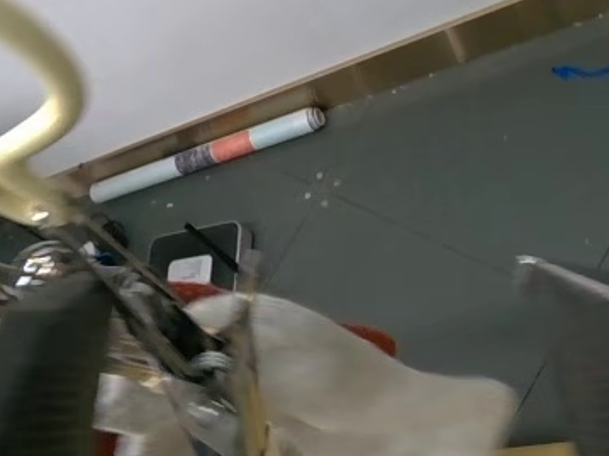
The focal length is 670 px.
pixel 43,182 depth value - 104 millimetres.
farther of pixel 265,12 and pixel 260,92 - Pixel 260,92.
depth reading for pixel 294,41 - 1073 millimetres.
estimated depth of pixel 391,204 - 1066 millimetres.
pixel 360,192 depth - 1105 millimetres.
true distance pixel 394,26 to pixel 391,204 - 279 millimetres.
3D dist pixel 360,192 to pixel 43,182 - 1012 millimetres.
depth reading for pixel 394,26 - 1046 millimetres.
